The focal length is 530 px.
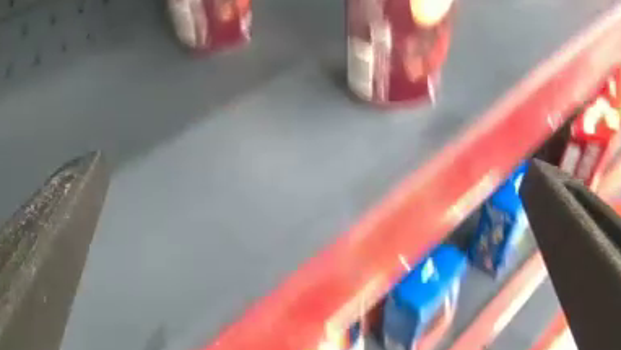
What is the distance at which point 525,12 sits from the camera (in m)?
0.513

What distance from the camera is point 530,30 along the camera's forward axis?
49.1 centimetres

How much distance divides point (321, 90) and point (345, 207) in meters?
0.128

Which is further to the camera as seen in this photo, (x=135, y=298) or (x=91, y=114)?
(x=91, y=114)

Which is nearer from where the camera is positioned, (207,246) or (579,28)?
(207,246)

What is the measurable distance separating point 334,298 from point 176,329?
88 millimetres

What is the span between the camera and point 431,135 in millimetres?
367

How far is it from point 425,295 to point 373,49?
311mm

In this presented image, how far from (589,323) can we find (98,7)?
44.3 centimetres

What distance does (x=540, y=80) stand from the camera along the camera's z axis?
0.425 meters

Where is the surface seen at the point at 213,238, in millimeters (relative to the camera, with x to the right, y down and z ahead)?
(-52, 34, 280)

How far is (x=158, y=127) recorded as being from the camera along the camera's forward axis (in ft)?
1.174

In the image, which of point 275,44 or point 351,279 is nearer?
point 351,279

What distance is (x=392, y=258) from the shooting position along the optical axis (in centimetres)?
31.8

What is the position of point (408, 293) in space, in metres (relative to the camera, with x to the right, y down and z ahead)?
(0.105, 0.128, 0.573)

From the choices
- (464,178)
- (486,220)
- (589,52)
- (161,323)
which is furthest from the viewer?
(486,220)

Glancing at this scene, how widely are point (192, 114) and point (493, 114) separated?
0.692ft

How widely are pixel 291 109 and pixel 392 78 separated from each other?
7.3cm

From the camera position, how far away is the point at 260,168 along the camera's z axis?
327mm

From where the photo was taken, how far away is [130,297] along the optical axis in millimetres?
251

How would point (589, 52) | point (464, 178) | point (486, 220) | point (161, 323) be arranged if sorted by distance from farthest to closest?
point (486, 220), point (589, 52), point (464, 178), point (161, 323)

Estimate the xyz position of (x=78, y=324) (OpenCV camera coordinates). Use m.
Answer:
(-0.109, 0.070, 0.238)

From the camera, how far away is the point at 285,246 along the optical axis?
0.279 m
